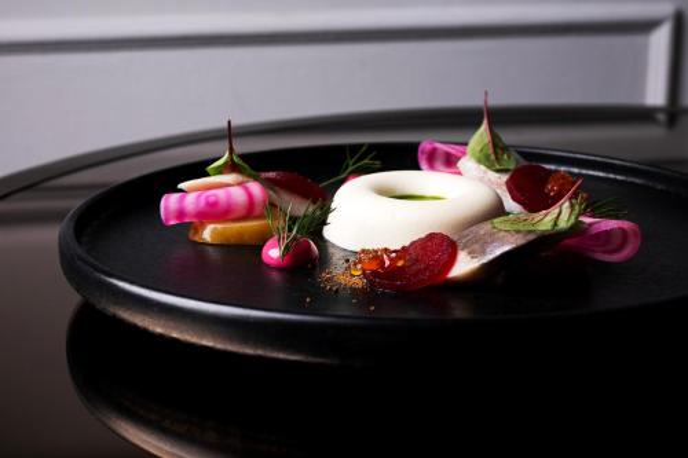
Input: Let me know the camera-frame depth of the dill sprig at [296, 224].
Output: 59.1 cm
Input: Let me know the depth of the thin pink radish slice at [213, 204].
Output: 60.8 cm
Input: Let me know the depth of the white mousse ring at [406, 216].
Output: 62.2 cm
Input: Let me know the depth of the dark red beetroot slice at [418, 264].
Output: 54.5 cm
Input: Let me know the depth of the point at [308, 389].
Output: 49.6 cm
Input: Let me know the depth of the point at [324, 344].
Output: 47.5 cm
